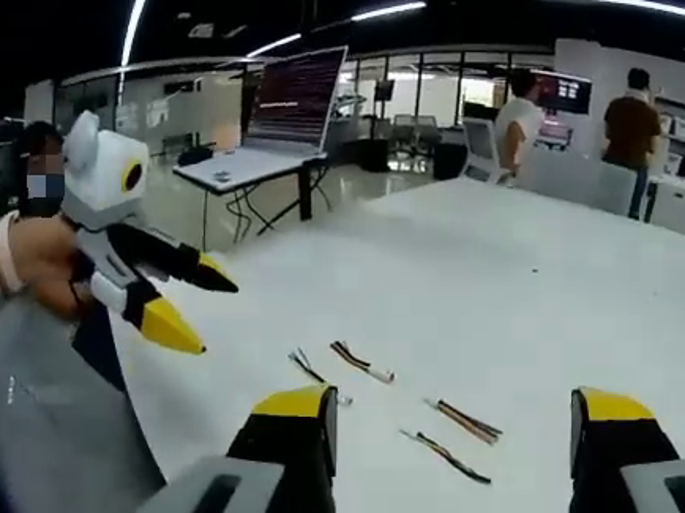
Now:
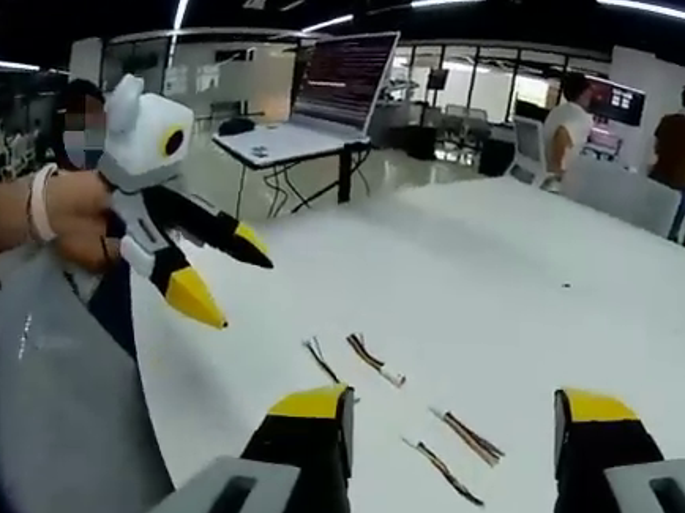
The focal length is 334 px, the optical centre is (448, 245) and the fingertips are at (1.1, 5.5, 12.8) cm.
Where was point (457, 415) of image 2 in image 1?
[450, 402]
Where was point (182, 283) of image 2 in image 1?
[156, 313]
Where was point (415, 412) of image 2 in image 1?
[409, 405]
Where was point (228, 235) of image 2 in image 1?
[192, 266]
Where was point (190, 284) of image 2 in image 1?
[164, 313]
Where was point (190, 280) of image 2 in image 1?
[163, 309]
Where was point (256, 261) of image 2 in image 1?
[222, 287]
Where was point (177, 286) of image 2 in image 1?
[152, 317]
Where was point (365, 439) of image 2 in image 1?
[363, 437]
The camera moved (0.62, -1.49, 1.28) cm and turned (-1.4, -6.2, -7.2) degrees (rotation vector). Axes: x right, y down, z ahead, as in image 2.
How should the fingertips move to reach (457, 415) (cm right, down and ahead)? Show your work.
Same point in image 1: (450, 402)
Lens distortion: too large to triangulate
Estimated depth ≈ 29.0 cm
Right of the camera ≈ 0.9 cm
Down from the camera ≈ 16.3 cm
Offset = (right, down, depth) - fingertips = (0.9, 16.3, 29.0) - (1.1, 5.5, 12.8) = (-0.2, 10.8, 16.2) cm
Between the fingers? no
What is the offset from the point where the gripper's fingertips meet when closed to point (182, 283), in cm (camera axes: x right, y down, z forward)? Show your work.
Same point in image 1: (156, 313)
Lens distortion: too large to triangulate
Estimated depth ≈ 17.4 cm
Right of the camera ≈ -18.2 cm
Down from the camera ≈ 2.6 cm
Offset = (right, down, depth) - fingertips = (-18.2, 2.6, 17.4) - (1.1, 5.5, 12.8) = (-19.3, -2.9, 4.6) cm
Between the fingers? no
